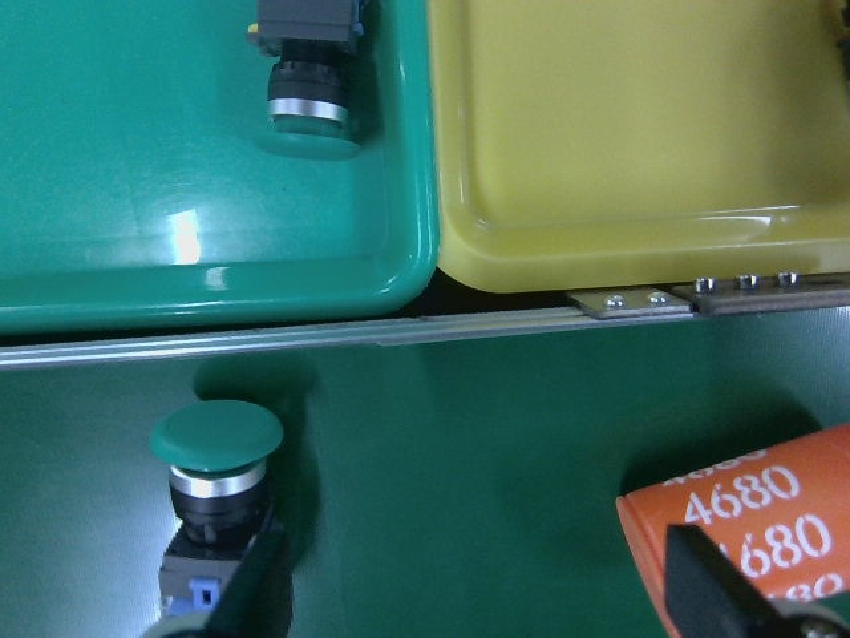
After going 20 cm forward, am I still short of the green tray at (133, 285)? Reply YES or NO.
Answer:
NO
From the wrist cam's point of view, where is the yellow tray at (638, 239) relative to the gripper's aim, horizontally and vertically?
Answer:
7.1 cm right, 7.9 cm up
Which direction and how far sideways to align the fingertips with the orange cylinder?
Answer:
10.3 cm right
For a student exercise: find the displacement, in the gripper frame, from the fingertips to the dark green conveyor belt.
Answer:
0.2 cm left, 0.1 cm up, 8.5 cm forward
